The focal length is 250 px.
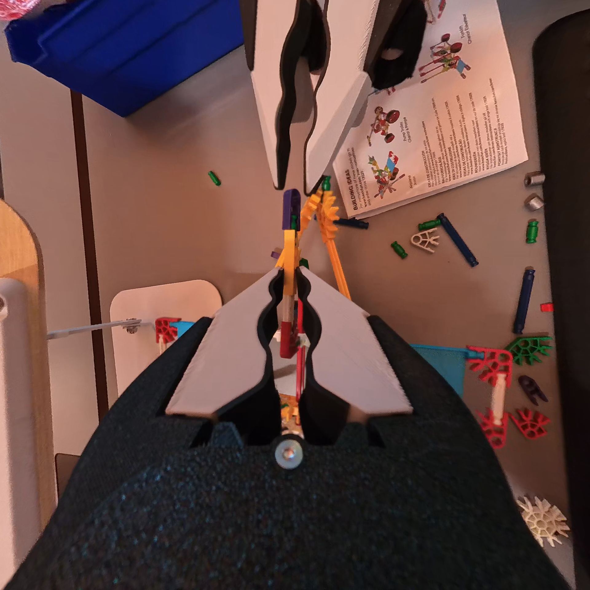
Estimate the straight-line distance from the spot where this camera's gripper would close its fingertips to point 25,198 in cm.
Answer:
48.1

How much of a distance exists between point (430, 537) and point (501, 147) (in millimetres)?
273

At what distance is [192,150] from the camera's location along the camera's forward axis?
29.6cm

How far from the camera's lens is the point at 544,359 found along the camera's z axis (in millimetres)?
209

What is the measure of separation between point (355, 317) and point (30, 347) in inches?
7.48

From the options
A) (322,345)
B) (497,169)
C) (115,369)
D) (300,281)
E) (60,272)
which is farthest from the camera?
(60,272)

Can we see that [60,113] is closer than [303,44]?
No

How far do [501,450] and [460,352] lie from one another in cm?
14.2

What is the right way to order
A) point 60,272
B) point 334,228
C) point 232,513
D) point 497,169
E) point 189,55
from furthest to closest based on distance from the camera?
point 60,272 → point 189,55 → point 497,169 → point 334,228 → point 232,513

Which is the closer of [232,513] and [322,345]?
[232,513]

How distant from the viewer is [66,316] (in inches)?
14.06

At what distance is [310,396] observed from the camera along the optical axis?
0.242 feet

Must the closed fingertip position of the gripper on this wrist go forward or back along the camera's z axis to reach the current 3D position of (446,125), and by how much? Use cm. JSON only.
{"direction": "forward", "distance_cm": 5.9}

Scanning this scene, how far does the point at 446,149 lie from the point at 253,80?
16.8cm

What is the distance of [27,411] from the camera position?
14.1cm

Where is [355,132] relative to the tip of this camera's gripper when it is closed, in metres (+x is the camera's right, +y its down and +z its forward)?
(0.057, -0.139, 0.083)

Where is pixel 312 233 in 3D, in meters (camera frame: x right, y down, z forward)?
(0.019, -0.064, 0.260)

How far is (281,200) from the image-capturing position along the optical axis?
26.8 cm

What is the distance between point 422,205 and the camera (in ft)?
0.759

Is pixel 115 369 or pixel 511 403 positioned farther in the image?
pixel 115 369

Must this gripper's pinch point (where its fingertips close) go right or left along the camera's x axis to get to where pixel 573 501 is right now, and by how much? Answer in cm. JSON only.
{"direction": "right", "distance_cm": 22.7}

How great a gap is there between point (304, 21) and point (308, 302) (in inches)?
5.95

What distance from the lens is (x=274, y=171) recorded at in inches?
6.41

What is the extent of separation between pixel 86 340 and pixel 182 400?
38.9 cm

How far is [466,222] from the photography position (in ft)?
0.729

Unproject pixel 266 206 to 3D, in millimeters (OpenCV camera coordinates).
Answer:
(-31, -98, 273)

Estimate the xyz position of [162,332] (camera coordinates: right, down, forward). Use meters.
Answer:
(-0.118, 0.033, 0.219)
